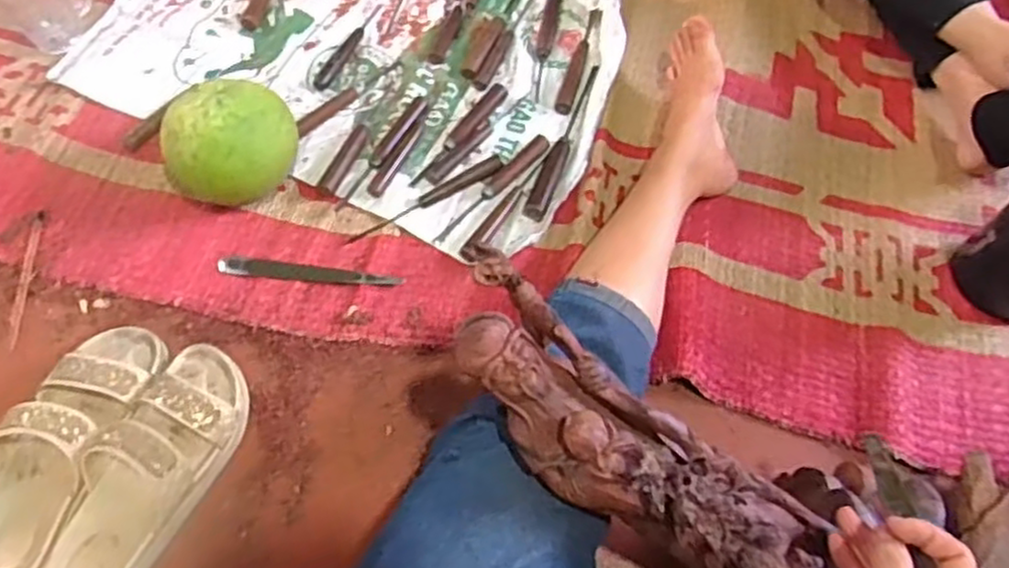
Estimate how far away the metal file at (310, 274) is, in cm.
78.2
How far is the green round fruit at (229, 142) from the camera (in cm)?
78.8
